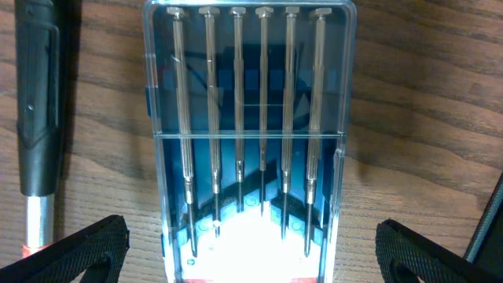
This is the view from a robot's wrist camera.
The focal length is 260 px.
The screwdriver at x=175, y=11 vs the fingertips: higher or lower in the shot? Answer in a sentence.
In the shot, the screwdriver at x=175, y=11 appears higher than the fingertips.
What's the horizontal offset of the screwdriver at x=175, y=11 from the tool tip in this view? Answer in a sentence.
Measured sideways from the fingers, the position of the screwdriver at x=175, y=11 is 2.5 cm to the left.
